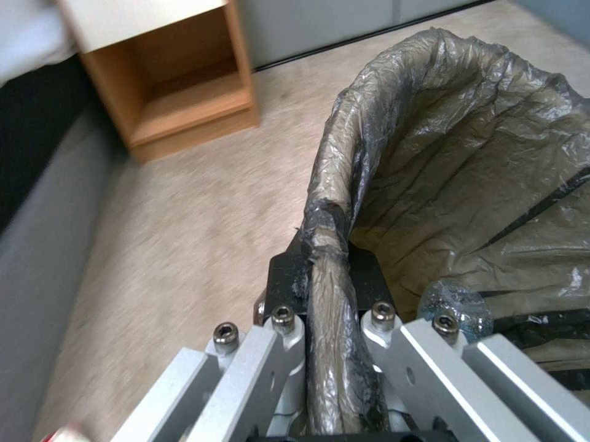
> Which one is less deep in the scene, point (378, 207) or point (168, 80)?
point (378, 207)
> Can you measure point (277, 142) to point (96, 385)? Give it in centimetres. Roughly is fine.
57
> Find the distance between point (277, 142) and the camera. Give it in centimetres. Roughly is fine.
83
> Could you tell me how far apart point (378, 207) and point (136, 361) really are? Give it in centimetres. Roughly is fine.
52
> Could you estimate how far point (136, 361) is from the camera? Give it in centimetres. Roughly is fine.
54
